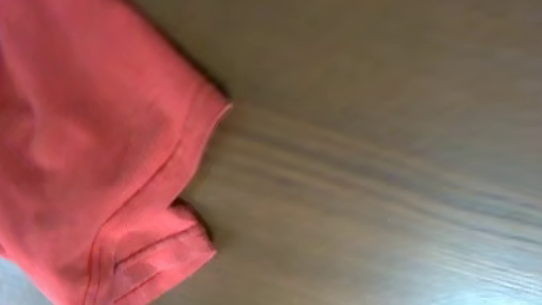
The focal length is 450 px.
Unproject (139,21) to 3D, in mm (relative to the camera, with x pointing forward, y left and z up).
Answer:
(254, 72, 72)

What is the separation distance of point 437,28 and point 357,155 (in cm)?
7.8

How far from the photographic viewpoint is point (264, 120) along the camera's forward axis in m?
0.26

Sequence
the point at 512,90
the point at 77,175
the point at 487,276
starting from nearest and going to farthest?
1. the point at 512,90
2. the point at 487,276
3. the point at 77,175

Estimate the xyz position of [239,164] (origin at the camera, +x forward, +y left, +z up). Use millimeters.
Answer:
(263, 18, -7)

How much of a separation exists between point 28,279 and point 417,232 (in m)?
0.26

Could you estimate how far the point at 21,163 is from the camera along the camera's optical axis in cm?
27.4

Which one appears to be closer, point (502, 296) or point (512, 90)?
point (512, 90)

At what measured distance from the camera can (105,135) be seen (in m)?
0.26

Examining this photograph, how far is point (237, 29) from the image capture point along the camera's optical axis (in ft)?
0.81

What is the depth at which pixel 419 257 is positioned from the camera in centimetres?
25.2

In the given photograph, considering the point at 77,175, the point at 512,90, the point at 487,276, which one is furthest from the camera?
the point at 77,175

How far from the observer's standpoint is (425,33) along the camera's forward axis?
0.23 m

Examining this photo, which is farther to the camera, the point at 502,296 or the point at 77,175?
the point at 77,175

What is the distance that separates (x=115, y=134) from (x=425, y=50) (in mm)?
177

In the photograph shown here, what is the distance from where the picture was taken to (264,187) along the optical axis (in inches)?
10.34

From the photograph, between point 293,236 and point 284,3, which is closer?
point 284,3

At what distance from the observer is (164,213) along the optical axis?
0.26 meters

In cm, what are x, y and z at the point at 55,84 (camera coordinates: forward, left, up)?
(26.0, 12.1, 3.8)

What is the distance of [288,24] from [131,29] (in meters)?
0.09

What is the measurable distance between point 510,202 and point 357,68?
111 millimetres

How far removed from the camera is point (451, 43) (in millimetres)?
226

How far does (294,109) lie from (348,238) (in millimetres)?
81
